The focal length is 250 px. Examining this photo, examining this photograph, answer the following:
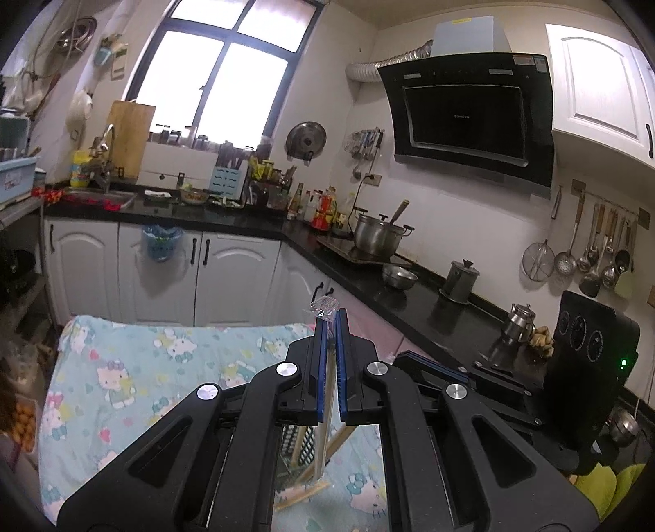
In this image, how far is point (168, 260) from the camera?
0.981 metres

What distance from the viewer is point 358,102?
1.715 m

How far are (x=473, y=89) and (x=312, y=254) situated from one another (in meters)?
1.011

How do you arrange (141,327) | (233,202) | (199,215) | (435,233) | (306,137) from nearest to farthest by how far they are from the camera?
(141,327) → (199,215) → (435,233) → (233,202) → (306,137)

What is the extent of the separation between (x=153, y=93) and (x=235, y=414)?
6.134 ft

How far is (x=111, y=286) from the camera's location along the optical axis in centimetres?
84.6

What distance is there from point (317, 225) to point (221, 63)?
135.5cm

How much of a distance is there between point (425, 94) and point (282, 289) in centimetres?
121.8

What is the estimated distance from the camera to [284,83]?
1501 mm

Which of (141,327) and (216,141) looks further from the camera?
(216,141)

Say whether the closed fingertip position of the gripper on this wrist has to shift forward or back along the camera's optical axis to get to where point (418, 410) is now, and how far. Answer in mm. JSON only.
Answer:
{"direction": "back", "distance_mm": 73}

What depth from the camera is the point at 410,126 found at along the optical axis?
1.145 m

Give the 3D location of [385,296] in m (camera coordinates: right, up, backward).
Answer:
(0.185, -0.114, -0.786)

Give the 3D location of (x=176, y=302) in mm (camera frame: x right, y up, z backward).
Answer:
(-742, -205, -1077)

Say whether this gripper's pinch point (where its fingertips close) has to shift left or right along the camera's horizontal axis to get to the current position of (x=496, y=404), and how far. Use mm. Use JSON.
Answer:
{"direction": "right", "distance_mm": 98}

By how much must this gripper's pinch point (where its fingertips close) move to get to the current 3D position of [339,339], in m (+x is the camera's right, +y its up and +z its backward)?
(0.005, 0.004, 0.035)

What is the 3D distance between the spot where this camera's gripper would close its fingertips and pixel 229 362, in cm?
50.9

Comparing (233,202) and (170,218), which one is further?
(233,202)

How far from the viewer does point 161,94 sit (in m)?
1.105

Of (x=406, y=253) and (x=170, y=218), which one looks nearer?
(x=170, y=218)

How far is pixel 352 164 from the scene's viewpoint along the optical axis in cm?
170.7

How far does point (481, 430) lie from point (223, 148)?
5.692 ft

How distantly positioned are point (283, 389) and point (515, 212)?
3.832 ft

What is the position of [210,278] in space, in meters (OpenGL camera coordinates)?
(-0.567, -0.089, -1.134)

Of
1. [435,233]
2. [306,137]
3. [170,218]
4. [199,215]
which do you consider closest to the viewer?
[170,218]

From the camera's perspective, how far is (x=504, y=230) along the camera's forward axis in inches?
35.47

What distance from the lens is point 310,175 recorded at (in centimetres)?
177.9
